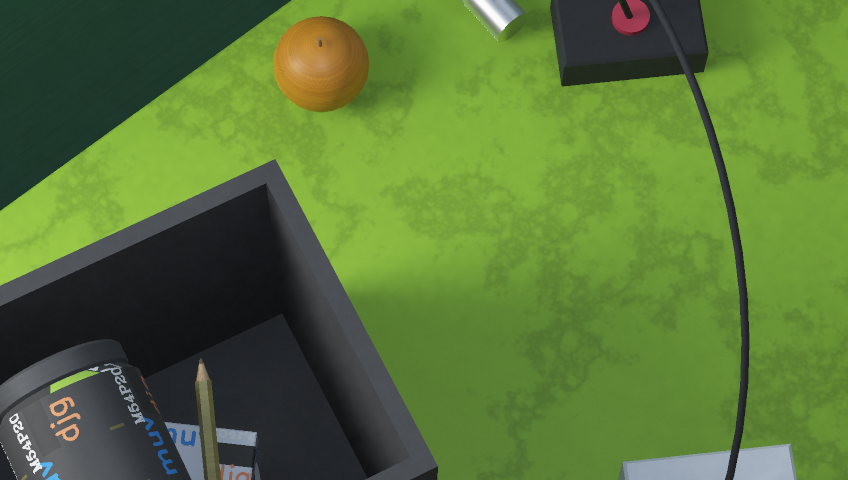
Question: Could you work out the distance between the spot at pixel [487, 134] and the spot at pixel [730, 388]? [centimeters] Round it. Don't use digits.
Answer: Twenty-three centimetres.

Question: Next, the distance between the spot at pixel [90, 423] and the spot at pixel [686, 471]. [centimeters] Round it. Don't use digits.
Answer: Thirty-seven centimetres.

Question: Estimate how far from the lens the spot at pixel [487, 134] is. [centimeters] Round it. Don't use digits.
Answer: One hundred seventy-six centimetres.

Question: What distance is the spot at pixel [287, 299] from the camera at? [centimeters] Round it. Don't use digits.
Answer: One hundred sixty-five centimetres.

